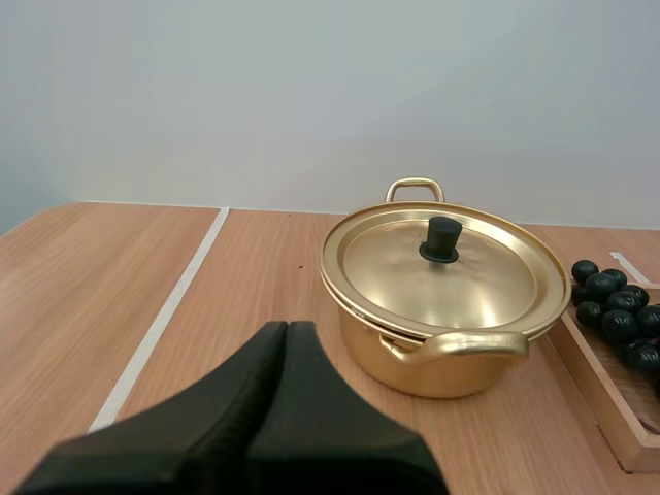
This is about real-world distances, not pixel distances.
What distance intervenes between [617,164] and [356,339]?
0.392 meters

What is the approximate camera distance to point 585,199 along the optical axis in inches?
18.85

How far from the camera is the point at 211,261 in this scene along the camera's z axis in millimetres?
401

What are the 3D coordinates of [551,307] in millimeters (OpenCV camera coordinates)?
(130, 38, 243)

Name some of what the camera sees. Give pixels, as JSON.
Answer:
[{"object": "round golden metal pot", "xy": [444, 366]}]

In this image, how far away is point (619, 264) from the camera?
42.3 centimetres

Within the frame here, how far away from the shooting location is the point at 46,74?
41.8cm

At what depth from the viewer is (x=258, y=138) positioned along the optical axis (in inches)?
17.78

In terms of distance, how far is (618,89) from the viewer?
0.413m

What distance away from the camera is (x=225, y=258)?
1.337ft

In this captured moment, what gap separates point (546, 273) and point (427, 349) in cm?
12.3

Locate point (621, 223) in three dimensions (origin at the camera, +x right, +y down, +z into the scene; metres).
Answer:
(0.352, -0.029, 0.491)

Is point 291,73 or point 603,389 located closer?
point 603,389

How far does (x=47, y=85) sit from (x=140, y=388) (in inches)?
14.07

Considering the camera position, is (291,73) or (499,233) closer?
(499,233)

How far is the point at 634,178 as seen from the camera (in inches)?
18.19

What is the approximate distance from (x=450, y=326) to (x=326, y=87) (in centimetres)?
29.4

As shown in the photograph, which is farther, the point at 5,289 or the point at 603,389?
the point at 5,289
